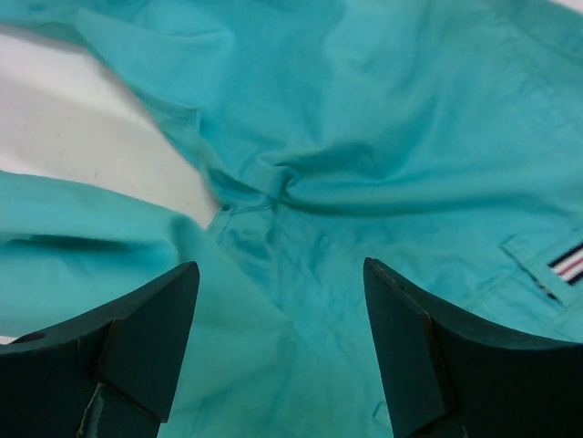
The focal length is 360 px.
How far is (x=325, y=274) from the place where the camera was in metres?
0.27

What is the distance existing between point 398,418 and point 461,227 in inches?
7.30

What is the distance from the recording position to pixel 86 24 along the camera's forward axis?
0.31m

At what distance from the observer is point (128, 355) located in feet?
0.29

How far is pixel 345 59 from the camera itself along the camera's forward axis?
0.887ft

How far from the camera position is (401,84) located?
0.889 ft

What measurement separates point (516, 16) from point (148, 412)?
32.2 centimetres

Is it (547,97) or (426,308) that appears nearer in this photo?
(426,308)

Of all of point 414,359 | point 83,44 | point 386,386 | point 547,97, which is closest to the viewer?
point 414,359

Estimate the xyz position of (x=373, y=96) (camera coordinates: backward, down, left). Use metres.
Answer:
(-0.269, -0.094, -0.060)

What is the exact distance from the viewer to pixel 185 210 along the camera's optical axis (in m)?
0.31

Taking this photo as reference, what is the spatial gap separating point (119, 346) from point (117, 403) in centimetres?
1.3

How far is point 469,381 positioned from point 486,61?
0.27m

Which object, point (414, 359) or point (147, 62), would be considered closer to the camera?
point (414, 359)

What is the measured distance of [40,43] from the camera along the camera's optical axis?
1.227 feet

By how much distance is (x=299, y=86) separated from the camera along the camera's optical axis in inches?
11.15

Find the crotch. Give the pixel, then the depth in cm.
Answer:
[264,187], 27.0 cm

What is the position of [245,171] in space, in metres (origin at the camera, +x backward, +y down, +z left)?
(-0.273, -0.038, 0.036)
